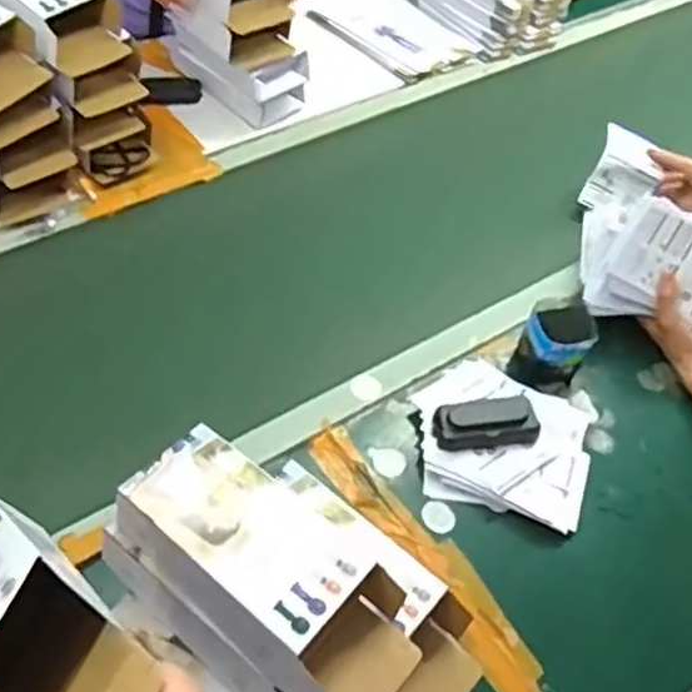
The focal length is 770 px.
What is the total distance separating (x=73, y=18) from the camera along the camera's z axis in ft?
3.184

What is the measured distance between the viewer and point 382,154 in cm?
115.0

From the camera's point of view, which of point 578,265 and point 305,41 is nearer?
point 578,265

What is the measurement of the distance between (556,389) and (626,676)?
12.58 inches

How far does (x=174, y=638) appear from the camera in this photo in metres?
0.637

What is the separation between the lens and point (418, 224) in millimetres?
1086

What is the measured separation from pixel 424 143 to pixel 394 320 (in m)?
0.322

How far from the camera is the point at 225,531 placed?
59.3 cm

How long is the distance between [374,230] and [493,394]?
12.77 inches

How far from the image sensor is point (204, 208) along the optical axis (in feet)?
3.547

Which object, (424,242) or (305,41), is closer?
(424,242)

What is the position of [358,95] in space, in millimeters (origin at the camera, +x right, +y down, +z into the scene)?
(18, -396, 1232)

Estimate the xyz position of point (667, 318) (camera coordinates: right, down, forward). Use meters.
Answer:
(0.367, -0.031, 0.916)

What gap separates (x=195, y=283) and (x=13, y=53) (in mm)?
359

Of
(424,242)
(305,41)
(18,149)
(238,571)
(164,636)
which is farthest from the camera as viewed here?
(305,41)

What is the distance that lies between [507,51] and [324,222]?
0.526 metres

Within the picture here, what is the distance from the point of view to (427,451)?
0.821 meters

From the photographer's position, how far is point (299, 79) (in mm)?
1138

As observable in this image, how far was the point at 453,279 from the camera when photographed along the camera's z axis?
40.96 inches

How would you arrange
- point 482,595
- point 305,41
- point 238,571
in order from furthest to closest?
1. point 305,41
2. point 482,595
3. point 238,571

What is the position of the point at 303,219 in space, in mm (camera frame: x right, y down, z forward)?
(-62, -178, 1087)

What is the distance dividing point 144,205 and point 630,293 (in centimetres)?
64.1

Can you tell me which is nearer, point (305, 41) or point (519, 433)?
point (519, 433)
